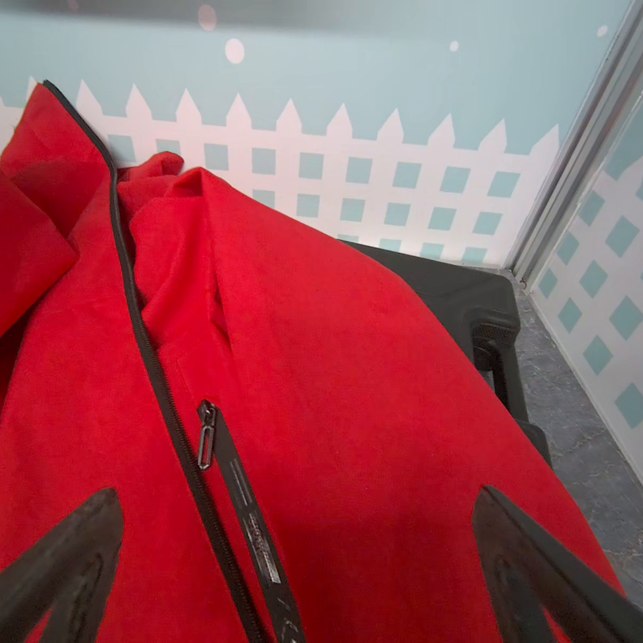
Next target the zip at pixel column 122, row 237: what gripper-frame move gets the fingertips there, in cm? A rough figure will do. Don't use digits. Left by fifteen centimetres / up by one centimetre / forward by twenty-three centimetres.
Along the gripper's pointing direction, how far is the fingertip plane from the zipper slider at pixel column 208, row 411, in cm? A rough figure will do. Don't use digits. Twelve centimetres.
What lateral correction lines the TCP up with the zipper slider at pixel column 208, row 411, in cm? A rough figure will do. Don't use digits. Left by six centimetres.
